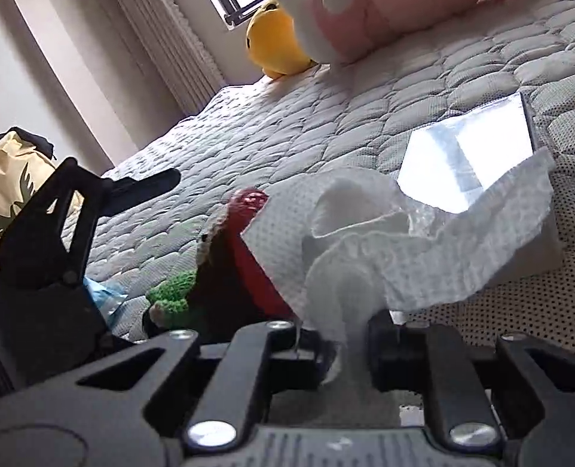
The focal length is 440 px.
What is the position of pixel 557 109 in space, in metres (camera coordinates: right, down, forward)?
(0.194, -0.088, 0.270)

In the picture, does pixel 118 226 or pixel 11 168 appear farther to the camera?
pixel 11 168

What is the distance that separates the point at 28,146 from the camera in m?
1.420

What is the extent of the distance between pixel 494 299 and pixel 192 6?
2567 millimetres

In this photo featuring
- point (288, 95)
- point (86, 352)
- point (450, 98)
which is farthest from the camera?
point (288, 95)

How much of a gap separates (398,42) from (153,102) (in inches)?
82.15

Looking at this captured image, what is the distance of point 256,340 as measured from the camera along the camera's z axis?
0.291ft

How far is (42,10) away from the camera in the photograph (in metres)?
1.842

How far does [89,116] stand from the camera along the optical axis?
2029 millimetres

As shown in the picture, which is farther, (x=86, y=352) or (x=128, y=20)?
(x=128, y=20)

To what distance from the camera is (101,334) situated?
20.4 cm

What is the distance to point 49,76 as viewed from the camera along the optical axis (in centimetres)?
189.5

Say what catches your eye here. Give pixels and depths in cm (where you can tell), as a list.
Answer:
- blue packet [105, 293]
- crumpled white tissue [401, 238]
- doll [234, 271]
- yellow plush [277, 42]: 102.7 cm
- flat white box [473, 156]

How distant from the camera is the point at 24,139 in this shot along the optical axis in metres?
1.442

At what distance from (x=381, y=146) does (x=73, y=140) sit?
201.7cm

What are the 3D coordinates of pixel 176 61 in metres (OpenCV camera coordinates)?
(-0.664, -0.975, 2.398)

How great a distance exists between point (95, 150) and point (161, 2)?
0.924 m

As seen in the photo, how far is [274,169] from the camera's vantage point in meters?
0.528
